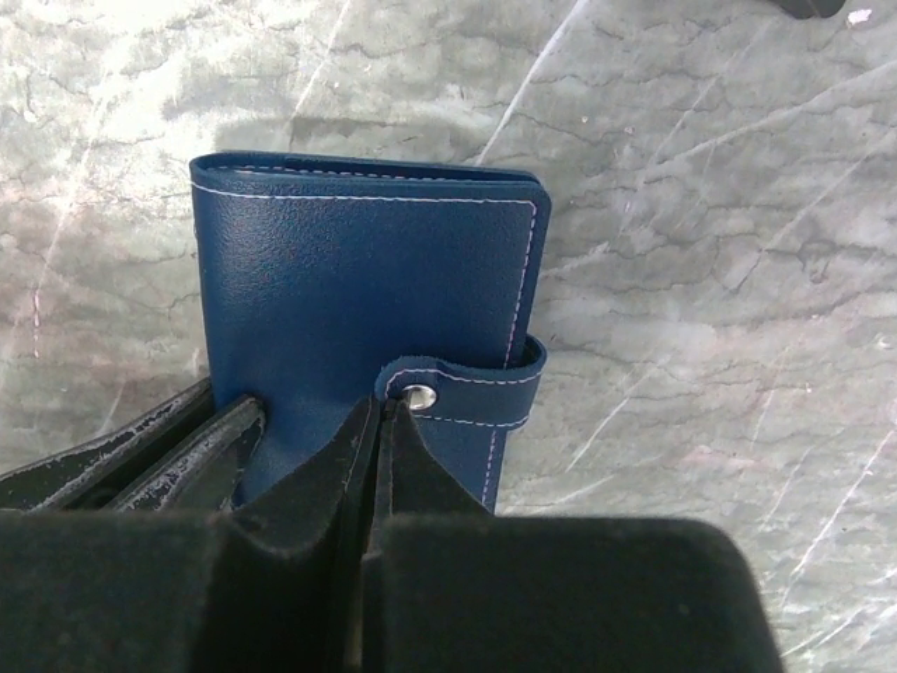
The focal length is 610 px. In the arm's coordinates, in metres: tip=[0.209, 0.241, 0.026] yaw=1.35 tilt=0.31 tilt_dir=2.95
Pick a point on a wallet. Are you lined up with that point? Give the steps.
Wallet: at (367, 258)
Where the gripper would land: (386, 362)
Offset right in the image ≈ -0.003 m
Offset up in the image ≈ 0.037 m
Image right, in the arm's axes = (cos(yaw), sin(yaw)) = (cos(1.35), sin(1.35)) = (0.219, 0.976)
Image up, in the arm's axes = (-sin(yaw), cos(yaw)) = (-0.976, 0.219)
Move = offset right * image right + offset up * image up = -0.003 * (0.219, 0.976) + 0.037 * (-0.976, 0.219) = (-0.037, 0.005) m
Target = tip + move = (0.209, 0.241) + (-0.037, 0.005) = (0.172, 0.246) m
Length of the move = sqrt((-0.037)^2 + 0.005^2) = 0.037 m
Lined up (within 0.02 m)? 0.037 >= 0.02, so no
